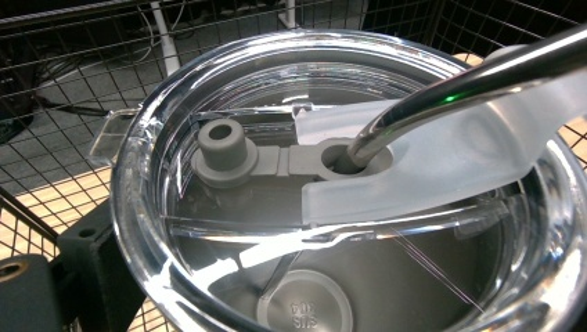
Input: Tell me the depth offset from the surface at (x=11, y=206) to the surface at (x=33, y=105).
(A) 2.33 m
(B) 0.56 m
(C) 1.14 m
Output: (C)
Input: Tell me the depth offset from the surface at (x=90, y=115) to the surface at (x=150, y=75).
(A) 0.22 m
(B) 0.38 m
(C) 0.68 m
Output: (A)
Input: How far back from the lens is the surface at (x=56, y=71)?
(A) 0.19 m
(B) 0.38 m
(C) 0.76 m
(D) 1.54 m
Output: (D)
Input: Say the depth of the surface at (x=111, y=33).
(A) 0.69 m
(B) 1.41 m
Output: (B)
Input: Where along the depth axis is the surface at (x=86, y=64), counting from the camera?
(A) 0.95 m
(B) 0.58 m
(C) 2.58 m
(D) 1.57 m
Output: (D)
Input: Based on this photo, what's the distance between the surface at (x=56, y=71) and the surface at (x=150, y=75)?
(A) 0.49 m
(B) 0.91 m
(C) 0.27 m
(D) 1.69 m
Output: (A)
